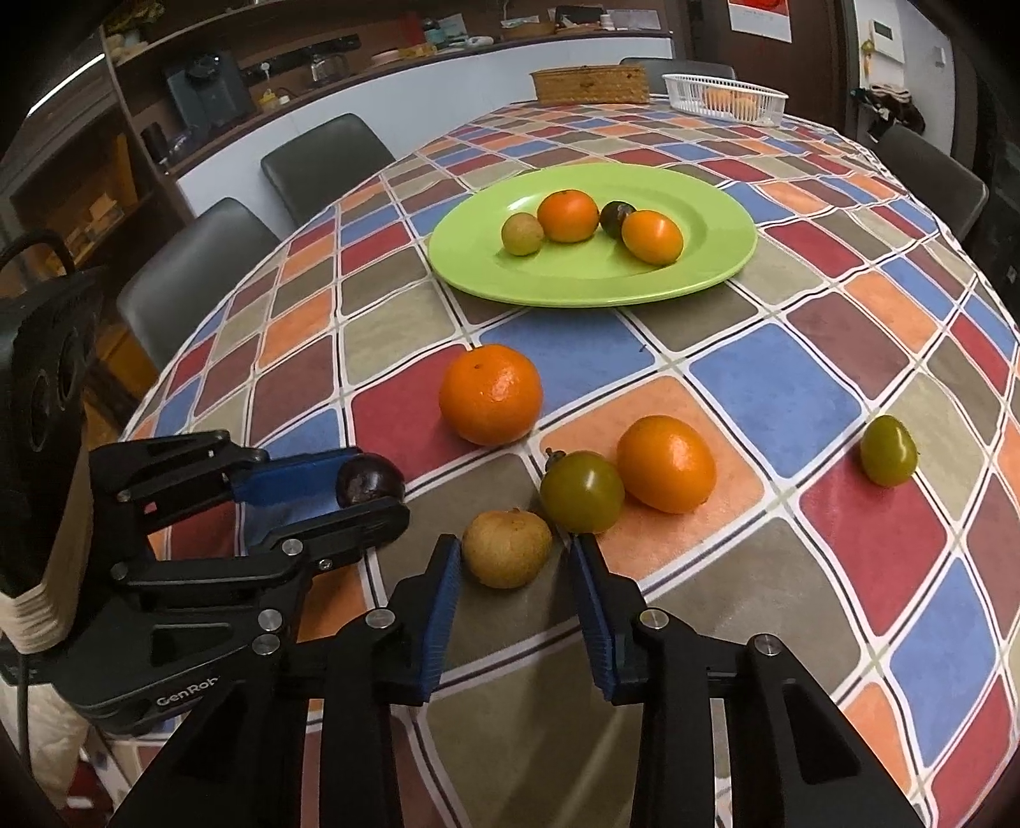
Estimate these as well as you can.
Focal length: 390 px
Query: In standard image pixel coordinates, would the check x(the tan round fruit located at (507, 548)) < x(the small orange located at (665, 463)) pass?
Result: yes
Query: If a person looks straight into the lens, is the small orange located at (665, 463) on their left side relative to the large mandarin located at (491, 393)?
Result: yes
